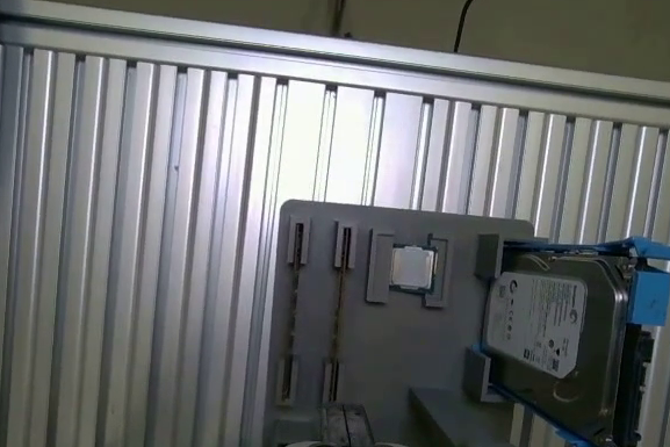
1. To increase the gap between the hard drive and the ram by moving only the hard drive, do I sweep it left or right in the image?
right
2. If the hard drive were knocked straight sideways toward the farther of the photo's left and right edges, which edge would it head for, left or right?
left
